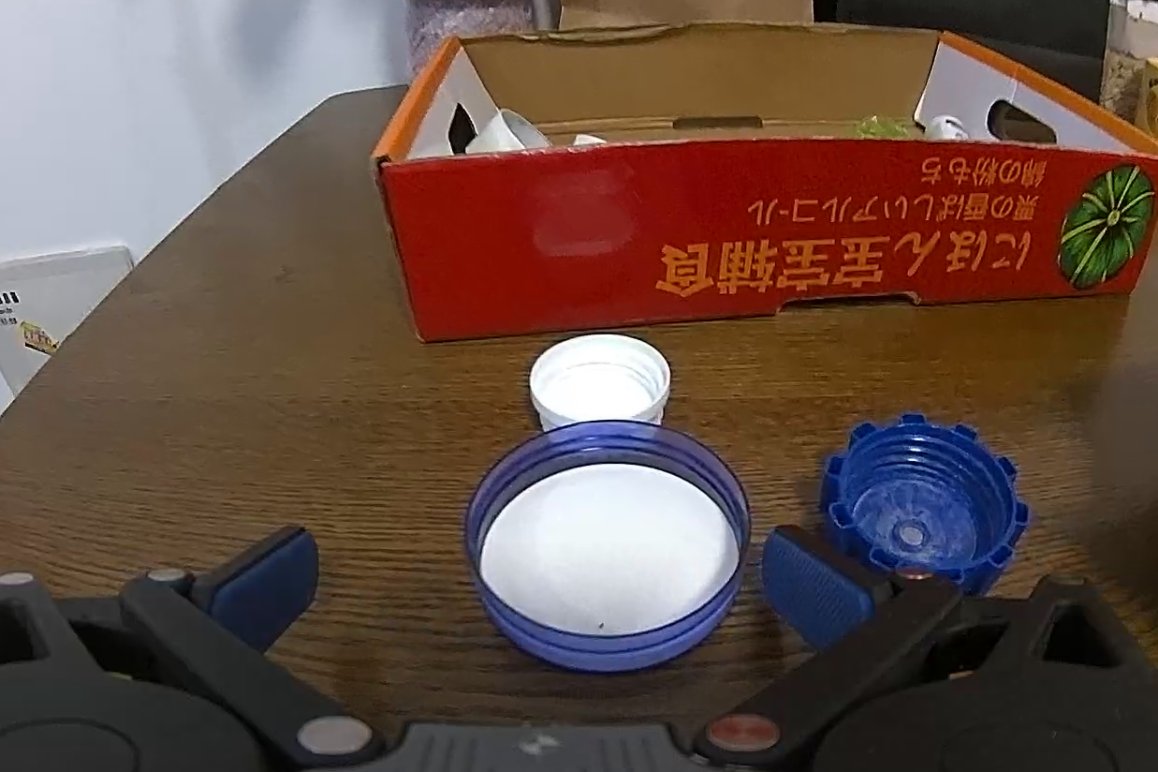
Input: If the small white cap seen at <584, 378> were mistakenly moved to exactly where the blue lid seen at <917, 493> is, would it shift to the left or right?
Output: right
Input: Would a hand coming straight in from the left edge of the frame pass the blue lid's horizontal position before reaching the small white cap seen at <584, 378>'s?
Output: no
